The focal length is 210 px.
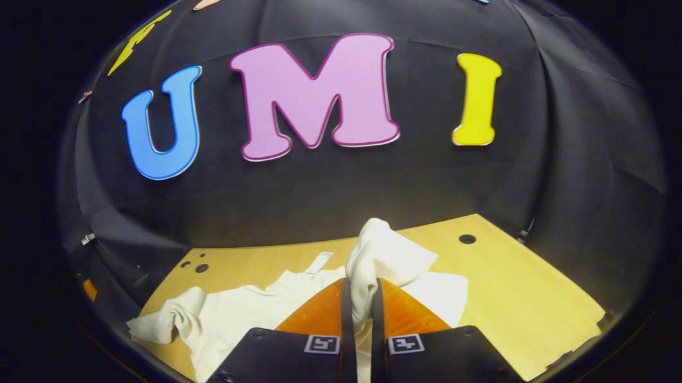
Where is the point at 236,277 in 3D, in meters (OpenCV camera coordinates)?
(-0.318, 0.284, 0.506)

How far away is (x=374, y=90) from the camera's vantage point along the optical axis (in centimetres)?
39.8

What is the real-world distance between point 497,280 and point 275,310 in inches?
20.46

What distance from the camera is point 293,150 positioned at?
1.511 ft

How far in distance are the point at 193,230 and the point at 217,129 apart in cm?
40.5

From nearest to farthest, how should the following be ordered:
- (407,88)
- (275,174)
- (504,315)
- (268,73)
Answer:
(504,315) → (268,73) → (407,88) → (275,174)

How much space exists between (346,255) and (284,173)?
31.6 cm

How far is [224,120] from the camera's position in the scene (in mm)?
398

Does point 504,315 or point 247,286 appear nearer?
point 504,315

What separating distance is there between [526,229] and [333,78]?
0.922m

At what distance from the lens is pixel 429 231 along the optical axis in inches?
24.89

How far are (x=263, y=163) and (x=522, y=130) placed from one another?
0.821m

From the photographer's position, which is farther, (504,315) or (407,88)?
(407,88)

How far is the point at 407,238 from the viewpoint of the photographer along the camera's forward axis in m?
0.616

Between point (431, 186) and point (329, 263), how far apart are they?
39.5 cm

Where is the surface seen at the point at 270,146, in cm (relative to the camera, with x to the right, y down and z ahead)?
(-16.3, -11.7, 44.6)

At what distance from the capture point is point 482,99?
16.46 inches

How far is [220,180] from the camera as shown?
1.593 ft

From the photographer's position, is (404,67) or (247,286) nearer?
(404,67)

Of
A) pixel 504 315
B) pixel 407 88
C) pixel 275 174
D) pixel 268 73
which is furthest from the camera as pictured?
pixel 275 174

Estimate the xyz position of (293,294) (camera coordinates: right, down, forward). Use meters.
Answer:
(-0.120, 0.277, 0.427)

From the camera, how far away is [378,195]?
1.863ft

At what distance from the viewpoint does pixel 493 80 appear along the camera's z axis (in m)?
0.384
